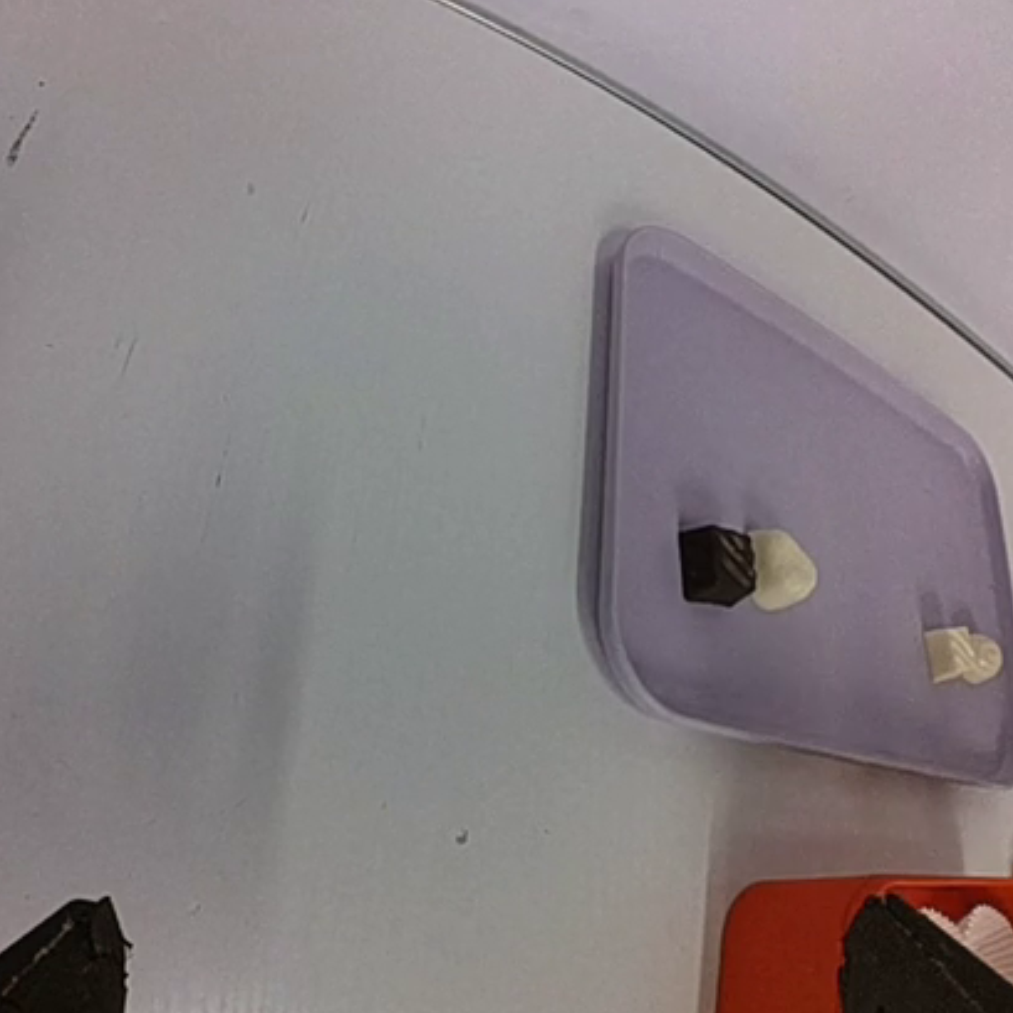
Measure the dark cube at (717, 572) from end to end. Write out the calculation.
Actual span ~ 2.9 cm
Edges: (717, 526), (717, 605)
Apparent span = 605 - 526 = 79 px
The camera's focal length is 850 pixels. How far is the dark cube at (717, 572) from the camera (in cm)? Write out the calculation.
Distance from the camera = focal length * actual span / apparent span = 850 * 2.9 / 79 = 31.2 cm
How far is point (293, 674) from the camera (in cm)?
22.3
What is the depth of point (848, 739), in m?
0.329
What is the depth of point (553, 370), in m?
0.311
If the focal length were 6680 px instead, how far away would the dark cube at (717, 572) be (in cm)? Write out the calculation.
Distance from the camera = focal length * actual span / apparent span = 6680 * 2.9 / 79 = 245.2 cm
